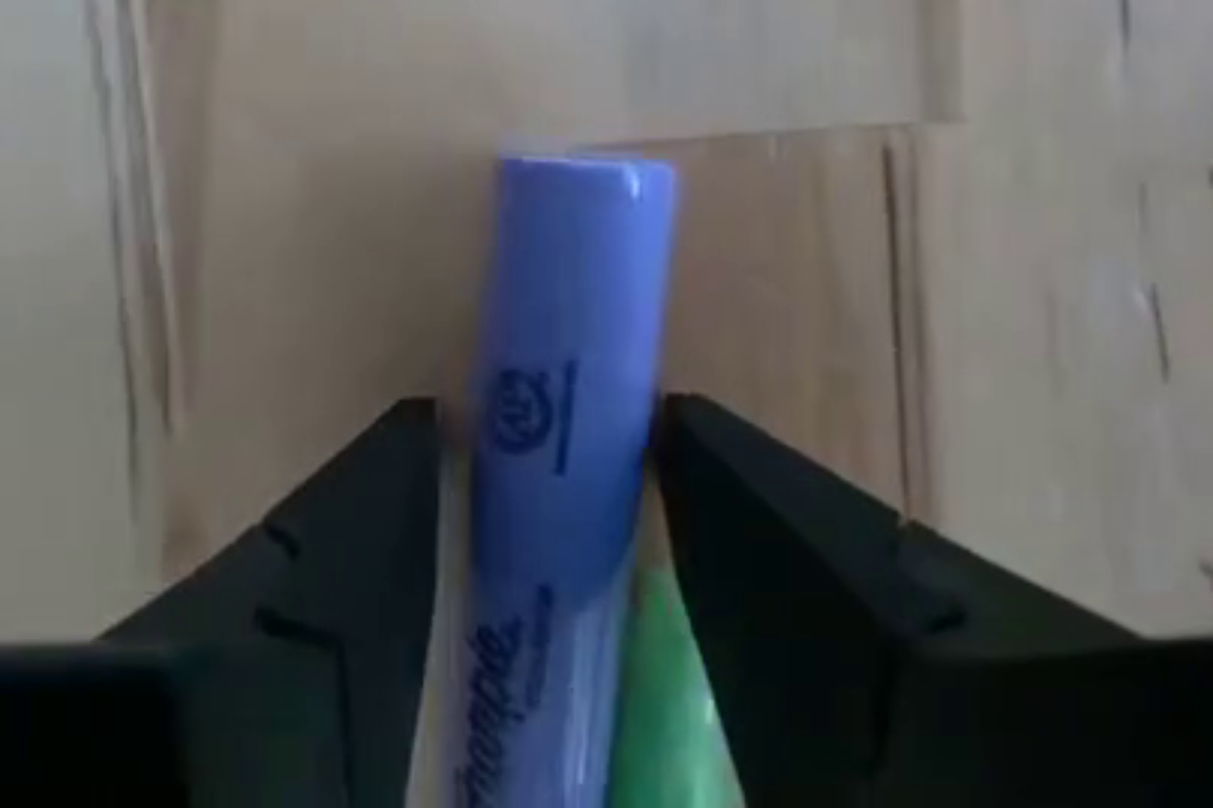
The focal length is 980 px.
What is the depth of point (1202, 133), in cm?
10.3
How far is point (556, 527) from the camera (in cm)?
9.2
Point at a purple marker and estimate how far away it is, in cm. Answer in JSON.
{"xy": [553, 373], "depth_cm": 9.1}
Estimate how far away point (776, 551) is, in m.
0.074
